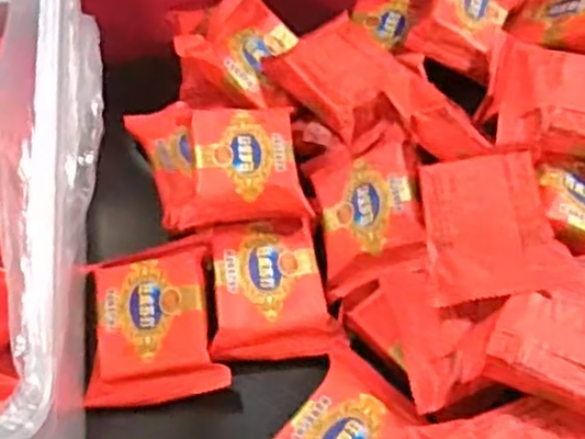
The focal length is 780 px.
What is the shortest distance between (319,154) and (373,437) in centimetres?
17.7

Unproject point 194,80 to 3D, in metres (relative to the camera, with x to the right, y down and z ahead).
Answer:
(-0.063, -0.089, 0.503)

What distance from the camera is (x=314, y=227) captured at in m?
0.434

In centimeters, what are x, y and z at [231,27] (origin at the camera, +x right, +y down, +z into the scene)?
(-3.9, -12.0, 49.3)

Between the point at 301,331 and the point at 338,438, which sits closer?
the point at 338,438

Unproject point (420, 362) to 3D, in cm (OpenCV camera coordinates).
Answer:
(6.0, 6.7, 36.9)

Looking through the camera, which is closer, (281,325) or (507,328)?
(507,328)

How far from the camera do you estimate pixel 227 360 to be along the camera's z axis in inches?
15.63

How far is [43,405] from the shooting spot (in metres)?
0.251

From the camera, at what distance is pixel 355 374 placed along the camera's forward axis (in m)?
0.384

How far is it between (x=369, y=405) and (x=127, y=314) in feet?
0.429

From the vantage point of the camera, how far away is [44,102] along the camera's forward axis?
32.3 cm

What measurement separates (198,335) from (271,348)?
0.038m

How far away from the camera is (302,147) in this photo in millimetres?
471

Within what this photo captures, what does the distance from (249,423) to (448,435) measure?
0.103 m

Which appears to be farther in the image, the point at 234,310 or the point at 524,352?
the point at 234,310

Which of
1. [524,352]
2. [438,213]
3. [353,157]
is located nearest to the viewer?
[524,352]

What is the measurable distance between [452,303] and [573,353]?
5.7 cm

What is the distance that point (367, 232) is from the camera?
41.4cm

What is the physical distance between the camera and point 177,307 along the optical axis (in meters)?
0.406

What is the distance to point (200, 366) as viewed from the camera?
0.393 metres

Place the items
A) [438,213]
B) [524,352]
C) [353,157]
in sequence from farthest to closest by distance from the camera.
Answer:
[353,157] → [438,213] → [524,352]

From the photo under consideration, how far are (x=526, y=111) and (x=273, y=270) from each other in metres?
0.160
